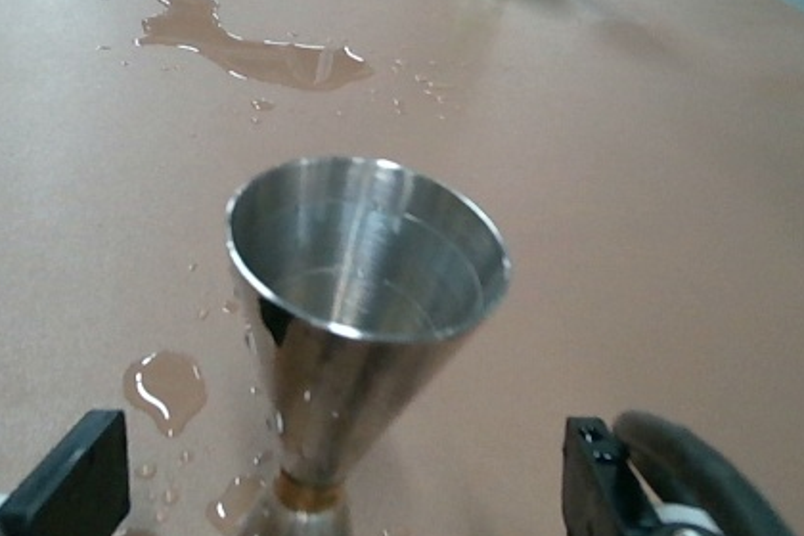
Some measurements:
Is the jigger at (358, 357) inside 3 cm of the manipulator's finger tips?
nope
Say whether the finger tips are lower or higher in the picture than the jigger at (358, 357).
lower
